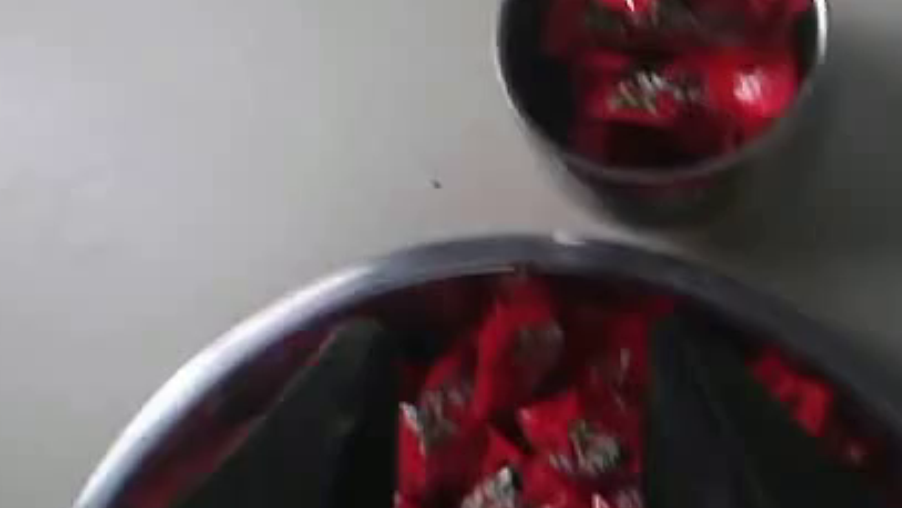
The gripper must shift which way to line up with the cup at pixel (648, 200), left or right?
Right
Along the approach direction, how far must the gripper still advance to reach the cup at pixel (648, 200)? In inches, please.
4.0 inches
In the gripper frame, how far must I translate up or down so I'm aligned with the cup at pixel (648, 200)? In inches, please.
Down: 1.0 inches
